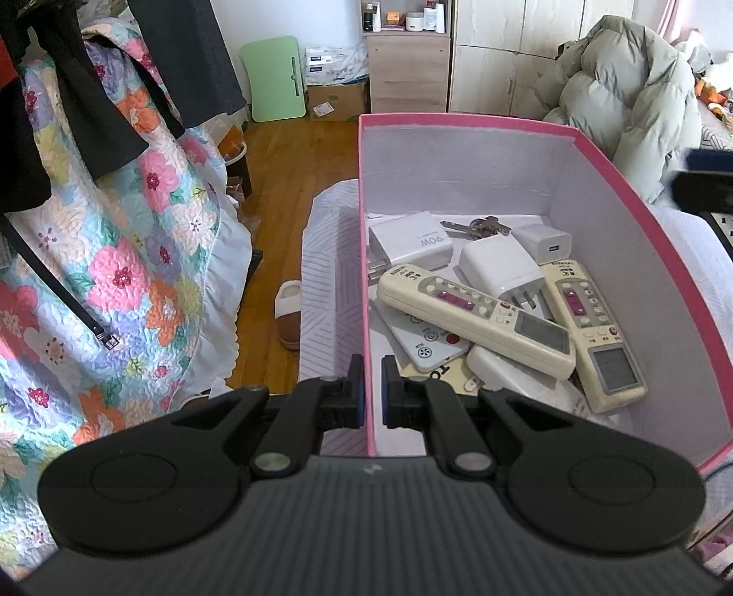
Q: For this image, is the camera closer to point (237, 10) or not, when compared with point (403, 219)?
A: no
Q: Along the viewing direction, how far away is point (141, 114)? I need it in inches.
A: 25.7
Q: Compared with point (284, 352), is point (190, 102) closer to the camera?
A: yes
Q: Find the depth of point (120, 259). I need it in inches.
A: 21.2
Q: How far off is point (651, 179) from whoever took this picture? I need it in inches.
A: 24.3
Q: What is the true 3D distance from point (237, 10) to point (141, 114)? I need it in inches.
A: 61.1
